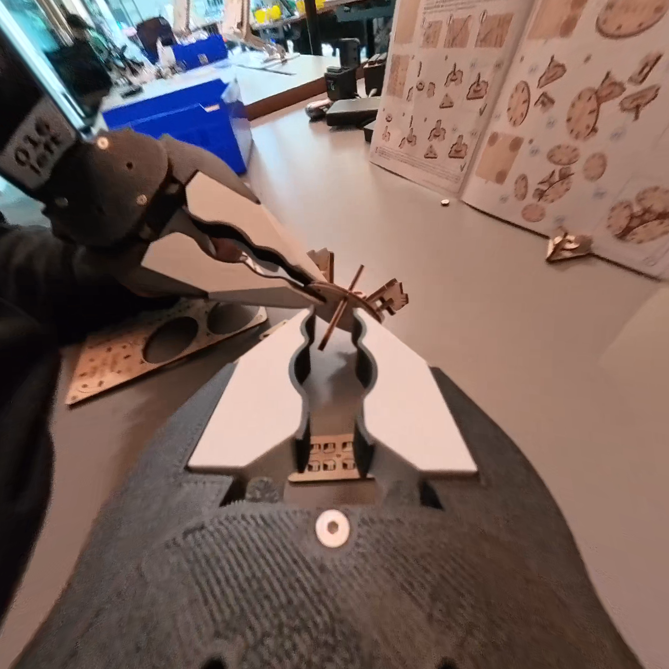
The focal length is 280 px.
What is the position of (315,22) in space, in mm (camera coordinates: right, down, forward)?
(-85, -1377, 1238)

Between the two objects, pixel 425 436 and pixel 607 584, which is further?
pixel 607 584

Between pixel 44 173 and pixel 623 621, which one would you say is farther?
pixel 44 173

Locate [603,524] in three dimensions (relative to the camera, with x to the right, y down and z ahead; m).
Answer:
(0.122, 0.087, 0.128)

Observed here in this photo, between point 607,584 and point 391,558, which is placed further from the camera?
point 607,584

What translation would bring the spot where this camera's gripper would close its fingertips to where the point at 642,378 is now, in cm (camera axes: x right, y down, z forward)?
(17.9, 4.0, 1.0)

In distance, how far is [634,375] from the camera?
0.541ft

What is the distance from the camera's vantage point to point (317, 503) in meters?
0.156

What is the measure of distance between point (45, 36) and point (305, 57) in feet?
17.449

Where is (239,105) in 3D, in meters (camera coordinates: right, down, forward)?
(-0.172, -0.415, 0.509)

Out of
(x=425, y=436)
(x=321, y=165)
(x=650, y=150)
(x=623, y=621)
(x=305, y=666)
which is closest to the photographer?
(x=305, y=666)

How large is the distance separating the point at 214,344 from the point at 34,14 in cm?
649.0

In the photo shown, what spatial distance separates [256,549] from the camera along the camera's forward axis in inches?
1.86

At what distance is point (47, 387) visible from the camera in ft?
0.801

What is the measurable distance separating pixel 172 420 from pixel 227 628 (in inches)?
1.89

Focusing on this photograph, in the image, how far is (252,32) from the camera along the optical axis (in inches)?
142.55

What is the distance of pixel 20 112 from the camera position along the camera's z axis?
0.396ft

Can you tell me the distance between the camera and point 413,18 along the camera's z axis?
30.1 cm

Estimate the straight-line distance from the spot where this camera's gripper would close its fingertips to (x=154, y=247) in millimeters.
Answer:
105

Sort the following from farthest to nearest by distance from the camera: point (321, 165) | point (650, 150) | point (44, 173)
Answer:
point (321, 165)
point (650, 150)
point (44, 173)

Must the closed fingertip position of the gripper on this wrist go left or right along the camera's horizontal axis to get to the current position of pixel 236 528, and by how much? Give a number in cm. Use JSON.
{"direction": "left", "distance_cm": 1.7}

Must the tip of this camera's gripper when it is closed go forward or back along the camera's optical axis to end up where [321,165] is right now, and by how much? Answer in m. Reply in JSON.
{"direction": "forward", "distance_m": 0.293}

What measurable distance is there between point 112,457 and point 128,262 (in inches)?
5.54

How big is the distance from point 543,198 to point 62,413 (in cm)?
44.3

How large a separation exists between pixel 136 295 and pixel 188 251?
17.0cm

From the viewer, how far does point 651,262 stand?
199 millimetres

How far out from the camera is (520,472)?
63 mm
